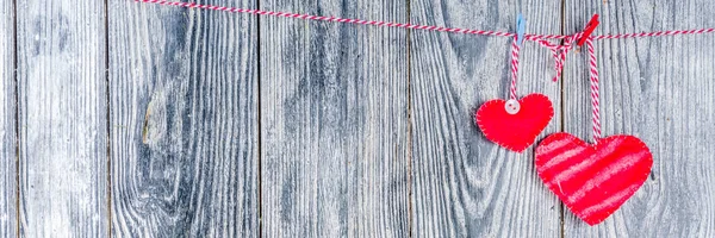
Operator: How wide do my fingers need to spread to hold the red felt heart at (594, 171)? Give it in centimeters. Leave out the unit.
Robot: 8.7
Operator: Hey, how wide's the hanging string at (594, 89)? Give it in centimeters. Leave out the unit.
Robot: 0.5
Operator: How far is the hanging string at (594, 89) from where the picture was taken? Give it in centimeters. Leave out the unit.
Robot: 69.7
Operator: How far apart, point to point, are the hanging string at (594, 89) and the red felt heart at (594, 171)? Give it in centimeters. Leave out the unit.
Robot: 6.3
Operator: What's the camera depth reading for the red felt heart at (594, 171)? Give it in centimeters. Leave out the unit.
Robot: 69.6
